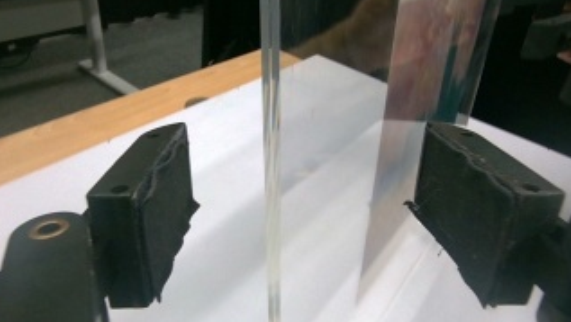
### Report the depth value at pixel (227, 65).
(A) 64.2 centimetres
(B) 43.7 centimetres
A

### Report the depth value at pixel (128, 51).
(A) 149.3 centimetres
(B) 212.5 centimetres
B

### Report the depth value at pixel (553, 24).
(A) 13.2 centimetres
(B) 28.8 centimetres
B

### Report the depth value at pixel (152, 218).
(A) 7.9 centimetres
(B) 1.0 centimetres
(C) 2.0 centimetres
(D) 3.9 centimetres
A

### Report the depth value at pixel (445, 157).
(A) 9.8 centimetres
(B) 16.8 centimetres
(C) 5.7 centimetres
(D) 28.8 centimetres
A

